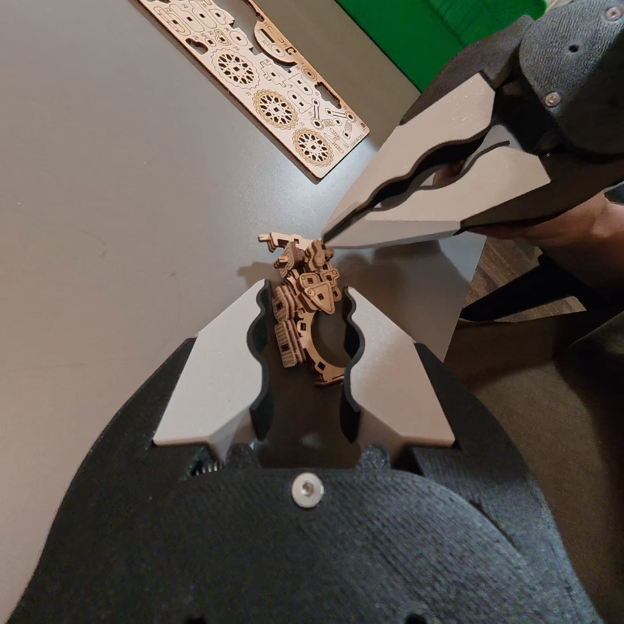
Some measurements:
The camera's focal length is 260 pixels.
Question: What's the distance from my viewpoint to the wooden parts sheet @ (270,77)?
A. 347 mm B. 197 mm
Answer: B. 197 mm

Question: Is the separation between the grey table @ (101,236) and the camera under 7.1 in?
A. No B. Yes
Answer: B. Yes

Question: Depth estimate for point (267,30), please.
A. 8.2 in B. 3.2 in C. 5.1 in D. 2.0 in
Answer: A. 8.2 in

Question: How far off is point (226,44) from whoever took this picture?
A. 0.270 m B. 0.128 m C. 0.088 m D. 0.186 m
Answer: D. 0.186 m

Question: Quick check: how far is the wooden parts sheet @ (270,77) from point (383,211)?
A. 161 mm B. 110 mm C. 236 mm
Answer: A. 161 mm

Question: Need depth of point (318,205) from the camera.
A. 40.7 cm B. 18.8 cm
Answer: B. 18.8 cm

